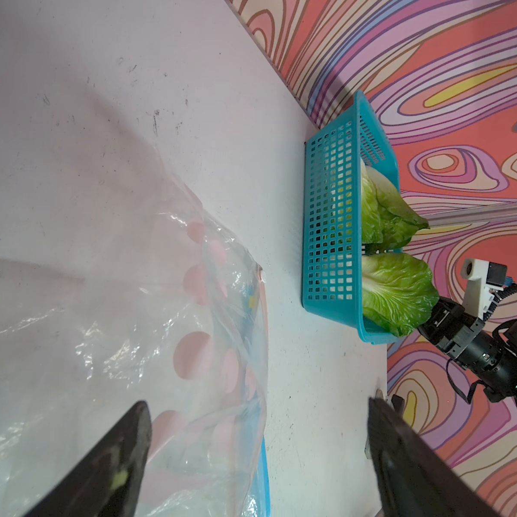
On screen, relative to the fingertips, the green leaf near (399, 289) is higher.
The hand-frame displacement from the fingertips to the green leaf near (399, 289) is 22 cm right, 16 cm down and 32 cm forward.
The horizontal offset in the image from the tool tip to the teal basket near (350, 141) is 14 cm right.
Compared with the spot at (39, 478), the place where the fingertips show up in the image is higher.
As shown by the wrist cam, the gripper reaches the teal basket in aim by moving up.
